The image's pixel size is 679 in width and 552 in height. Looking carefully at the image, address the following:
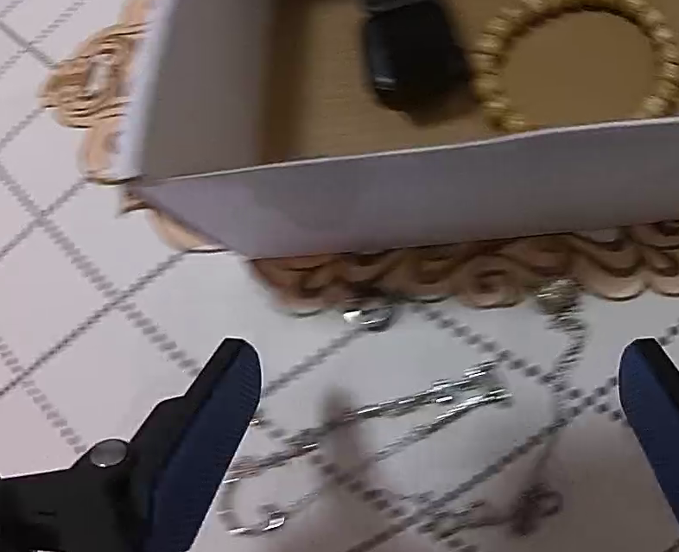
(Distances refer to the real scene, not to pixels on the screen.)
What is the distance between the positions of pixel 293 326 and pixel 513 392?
0.071m

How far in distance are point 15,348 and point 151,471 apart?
0.165 m

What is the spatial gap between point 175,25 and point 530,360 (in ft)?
0.454

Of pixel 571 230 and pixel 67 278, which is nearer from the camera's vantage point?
pixel 571 230

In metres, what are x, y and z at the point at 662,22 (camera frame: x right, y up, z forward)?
(0.115, 0.090, 0.150)

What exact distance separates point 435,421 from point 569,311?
5.2 centimetres

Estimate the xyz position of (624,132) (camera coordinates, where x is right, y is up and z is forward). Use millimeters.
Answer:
(54, 27, 88)

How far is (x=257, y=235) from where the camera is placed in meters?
0.149

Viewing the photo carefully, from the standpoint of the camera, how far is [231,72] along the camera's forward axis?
0.161 m

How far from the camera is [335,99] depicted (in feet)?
0.600

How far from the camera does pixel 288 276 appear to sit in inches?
6.86

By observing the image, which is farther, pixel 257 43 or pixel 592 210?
pixel 257 43

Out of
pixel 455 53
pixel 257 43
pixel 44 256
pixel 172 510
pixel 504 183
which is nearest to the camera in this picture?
pixel 172 510

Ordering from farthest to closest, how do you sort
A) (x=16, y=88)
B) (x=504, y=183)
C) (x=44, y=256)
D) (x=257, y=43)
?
(x=16, y=88), (x=44, y=256), (x=257, y=43), (x=504, y=183)

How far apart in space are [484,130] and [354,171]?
81mm

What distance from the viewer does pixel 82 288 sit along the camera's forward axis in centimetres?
19.5

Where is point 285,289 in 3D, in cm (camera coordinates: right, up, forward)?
(-1.8, -0.5, 17.4)

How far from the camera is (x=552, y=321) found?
0.491 feet

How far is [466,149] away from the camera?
0.095m

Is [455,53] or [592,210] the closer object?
[592,210]

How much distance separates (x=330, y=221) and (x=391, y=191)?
2.5cm

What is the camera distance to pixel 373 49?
168mm

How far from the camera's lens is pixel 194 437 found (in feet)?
0.293
